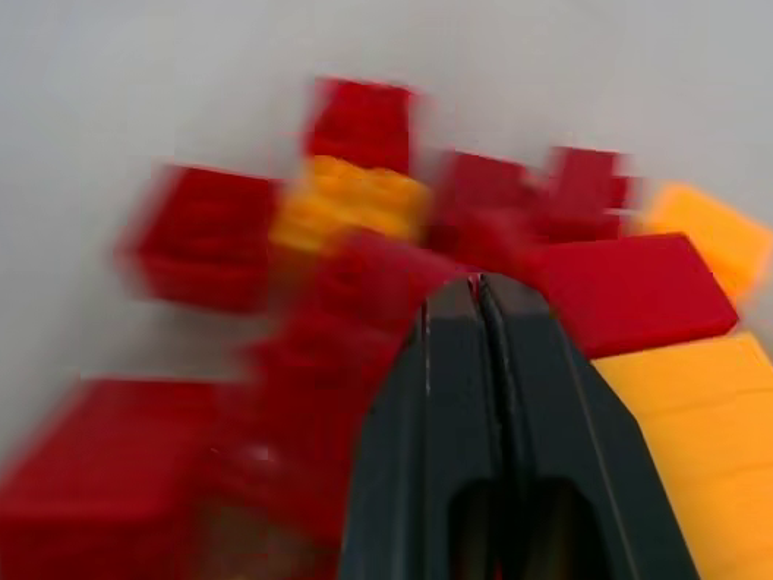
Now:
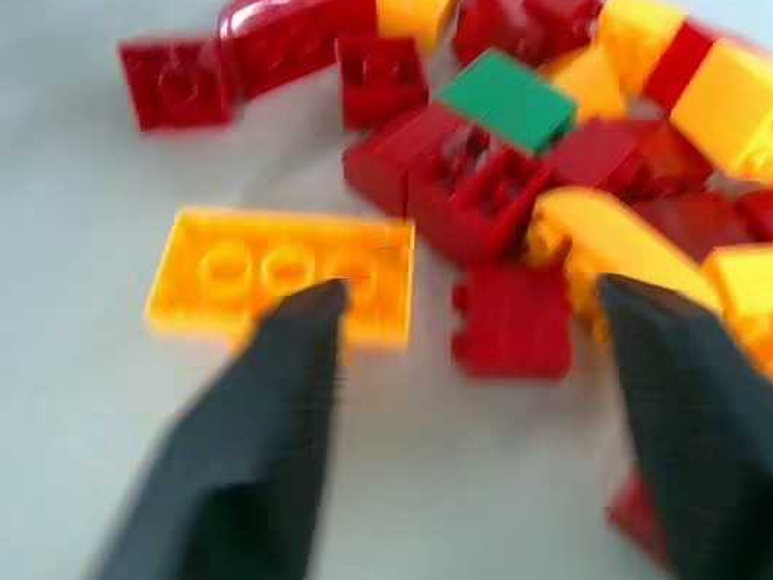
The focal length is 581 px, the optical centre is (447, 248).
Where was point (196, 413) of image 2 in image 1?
on the gripper
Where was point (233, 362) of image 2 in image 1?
on the gripper
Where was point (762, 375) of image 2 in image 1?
on the gripper
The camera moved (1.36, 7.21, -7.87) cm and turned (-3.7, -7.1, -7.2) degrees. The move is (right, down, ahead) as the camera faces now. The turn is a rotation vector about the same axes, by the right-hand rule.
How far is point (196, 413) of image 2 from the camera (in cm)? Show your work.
In image 1: it moves with the camera, so can't triangulate
Estimated depth ≈ 6.8 cm
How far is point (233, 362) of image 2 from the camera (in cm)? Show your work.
In image 1: it moves with the camera, so can't triangulate
Estimated depth ≈ 7.5 cm
